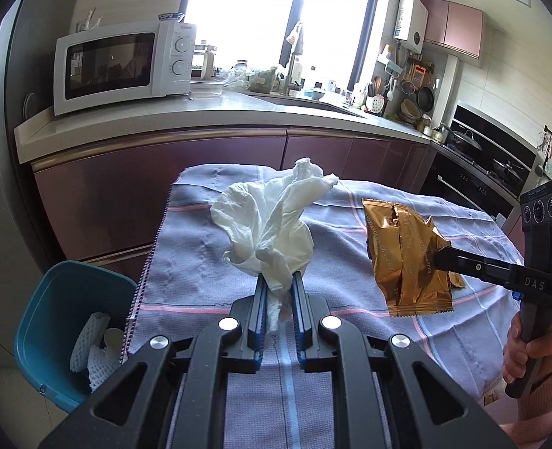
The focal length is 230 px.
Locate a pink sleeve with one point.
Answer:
(544, 403)

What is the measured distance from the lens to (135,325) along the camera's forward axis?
0.506 ft

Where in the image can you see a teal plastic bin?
(35, 315)

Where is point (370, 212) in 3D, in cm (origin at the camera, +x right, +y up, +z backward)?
(8.2, 1.0, -18.5)

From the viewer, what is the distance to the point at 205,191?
12.07 inches

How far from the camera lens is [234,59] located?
37.24 inches

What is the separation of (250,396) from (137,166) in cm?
50.4

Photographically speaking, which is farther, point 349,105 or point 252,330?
point 349,105

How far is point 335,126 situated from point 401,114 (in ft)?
5.003

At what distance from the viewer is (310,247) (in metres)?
0.129

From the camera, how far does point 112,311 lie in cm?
26.7

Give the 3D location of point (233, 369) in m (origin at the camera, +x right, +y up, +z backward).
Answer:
(-0.015, -0.050, -0.066)

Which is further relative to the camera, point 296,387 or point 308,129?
point 308,129

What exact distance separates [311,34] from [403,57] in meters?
0.956

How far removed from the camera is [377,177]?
1122 millimetres

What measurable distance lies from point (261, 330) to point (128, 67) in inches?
27.59

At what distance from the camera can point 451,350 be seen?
0.576 feet

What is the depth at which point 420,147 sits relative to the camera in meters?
1.298

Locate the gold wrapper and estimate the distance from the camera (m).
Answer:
(404, 256), 0.161 m

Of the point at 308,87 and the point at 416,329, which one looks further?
the point at 308,87

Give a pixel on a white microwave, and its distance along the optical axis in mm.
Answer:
(124, 68), 406 mm
